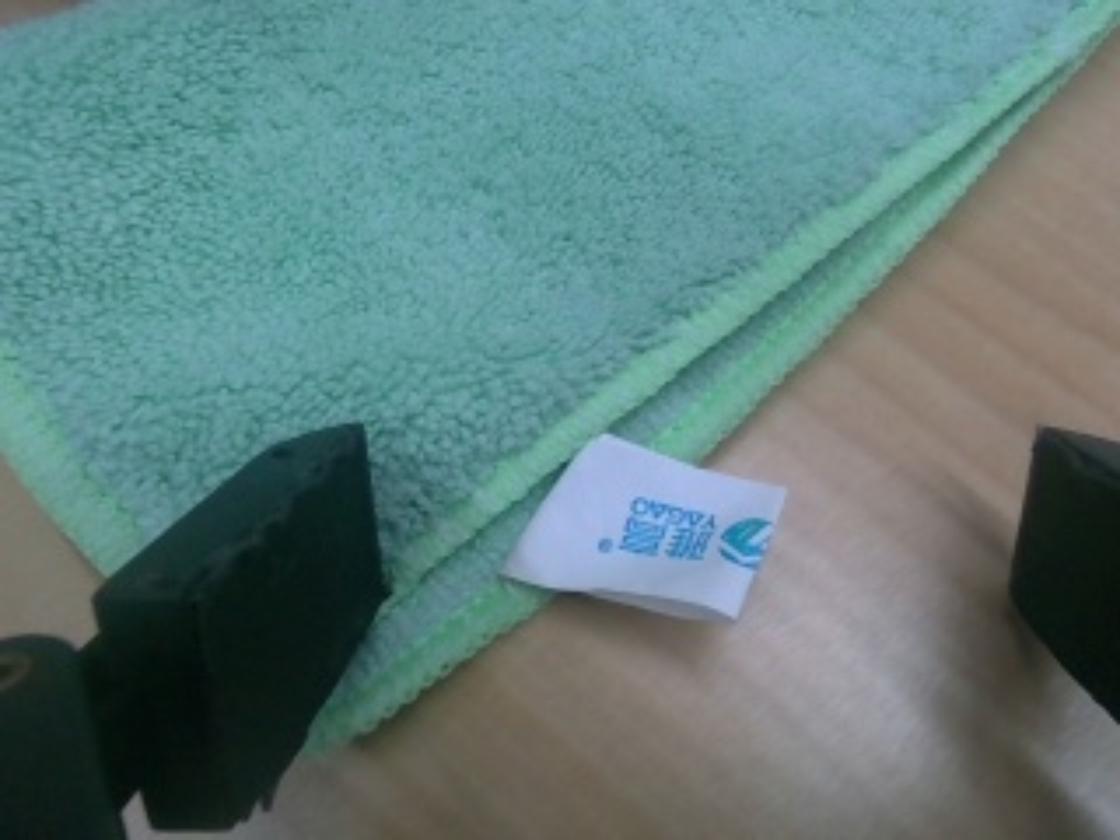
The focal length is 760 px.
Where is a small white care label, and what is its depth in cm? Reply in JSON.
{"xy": [649, 533], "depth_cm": 9.9}
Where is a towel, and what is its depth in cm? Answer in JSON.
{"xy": [488, 225], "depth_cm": 11.1}
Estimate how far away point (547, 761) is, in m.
0.092
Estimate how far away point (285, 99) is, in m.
0.125
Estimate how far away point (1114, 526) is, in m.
0.072
